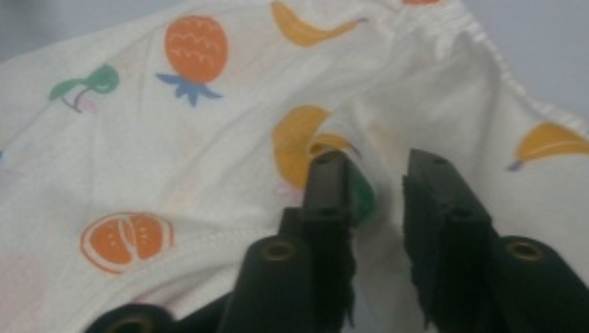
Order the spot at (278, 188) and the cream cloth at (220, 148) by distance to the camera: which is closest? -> The spot at (278, 188), I think.
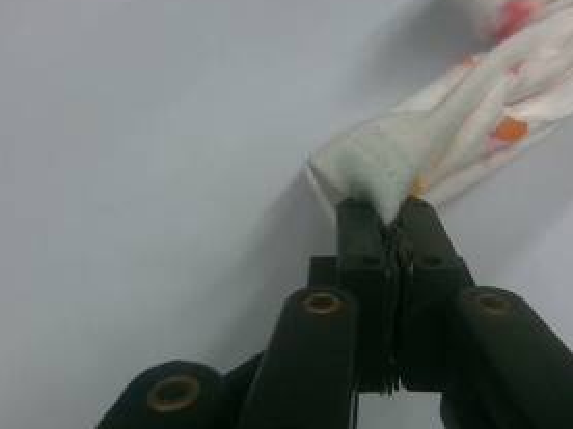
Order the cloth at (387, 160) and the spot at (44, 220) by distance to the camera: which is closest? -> The cloth at (387, 160), I think.
